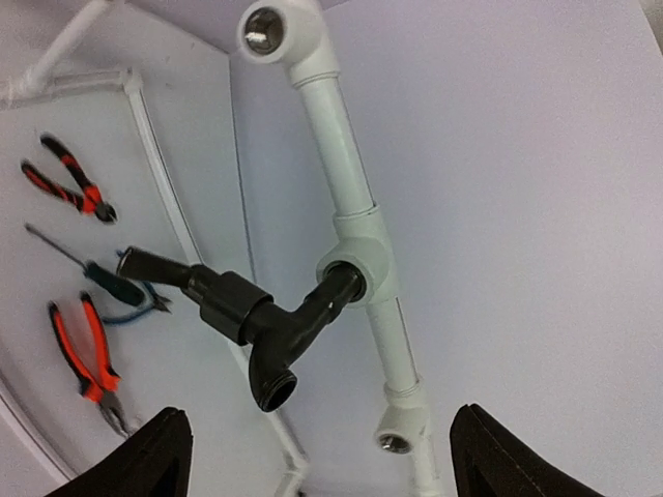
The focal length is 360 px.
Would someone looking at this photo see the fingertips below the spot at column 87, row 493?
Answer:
No.
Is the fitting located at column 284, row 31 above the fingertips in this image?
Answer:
Yes.
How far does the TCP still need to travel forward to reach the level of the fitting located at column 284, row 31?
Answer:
About 13.7 cm along the axis.
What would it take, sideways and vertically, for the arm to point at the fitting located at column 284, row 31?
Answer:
Move 1.9 cm to the left and 11.9 cm up to align with the fitting located at column 284, row 31.
